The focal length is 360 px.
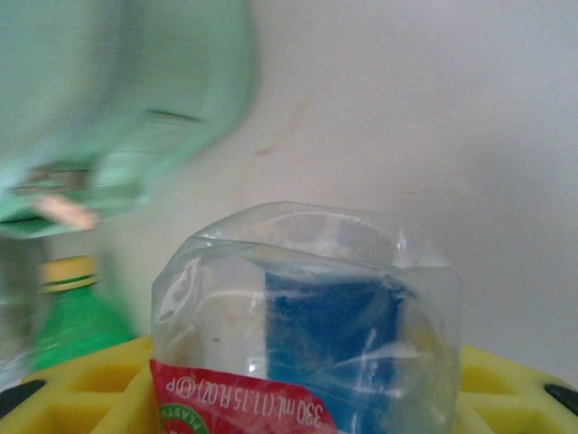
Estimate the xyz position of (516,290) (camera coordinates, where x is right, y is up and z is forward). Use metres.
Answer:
(0.090, -0.029, 0.138)

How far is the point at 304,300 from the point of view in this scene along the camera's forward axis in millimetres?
63

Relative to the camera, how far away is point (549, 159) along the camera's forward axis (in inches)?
5.05

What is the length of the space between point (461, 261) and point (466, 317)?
24 millimetres

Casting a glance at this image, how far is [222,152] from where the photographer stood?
204 mm

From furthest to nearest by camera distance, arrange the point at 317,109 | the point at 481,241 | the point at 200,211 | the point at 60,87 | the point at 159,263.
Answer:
the point at 159,263 → the point at 200,211 → the point at 317,109 → the point at 481,241 → the point at 60,87

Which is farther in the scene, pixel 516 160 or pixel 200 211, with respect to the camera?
pixel 200 211

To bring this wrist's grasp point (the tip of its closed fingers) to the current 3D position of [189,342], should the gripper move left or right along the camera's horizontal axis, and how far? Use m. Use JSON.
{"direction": "left", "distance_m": 0.019}

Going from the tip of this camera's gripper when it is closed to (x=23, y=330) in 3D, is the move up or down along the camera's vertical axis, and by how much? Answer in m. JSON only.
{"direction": "down", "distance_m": 0.063}

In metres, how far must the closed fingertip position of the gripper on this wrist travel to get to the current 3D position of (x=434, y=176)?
0.096

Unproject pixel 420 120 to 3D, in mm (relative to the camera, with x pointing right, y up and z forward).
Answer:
(56, 41, 149)

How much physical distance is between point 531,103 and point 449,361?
0.107 m

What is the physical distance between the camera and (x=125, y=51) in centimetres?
12.0

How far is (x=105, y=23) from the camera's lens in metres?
0.112

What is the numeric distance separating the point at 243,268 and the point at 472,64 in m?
0.126

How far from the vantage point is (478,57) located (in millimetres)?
136

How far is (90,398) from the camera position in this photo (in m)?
0.059

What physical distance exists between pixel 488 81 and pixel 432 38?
2.9cm

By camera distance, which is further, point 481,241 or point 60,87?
point 481,241

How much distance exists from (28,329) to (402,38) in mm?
357

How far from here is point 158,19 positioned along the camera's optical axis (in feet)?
0.420

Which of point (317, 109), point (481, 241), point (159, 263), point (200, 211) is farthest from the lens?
point (159, 263)

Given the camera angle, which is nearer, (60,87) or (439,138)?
(60,87)

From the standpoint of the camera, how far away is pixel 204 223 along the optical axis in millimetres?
216

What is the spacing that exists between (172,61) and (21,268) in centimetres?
25.8

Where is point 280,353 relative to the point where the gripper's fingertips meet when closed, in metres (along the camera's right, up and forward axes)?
(-0.003, 0.011, -0.035)

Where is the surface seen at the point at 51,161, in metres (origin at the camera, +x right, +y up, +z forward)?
(-0.100, 0.024, 0.149)
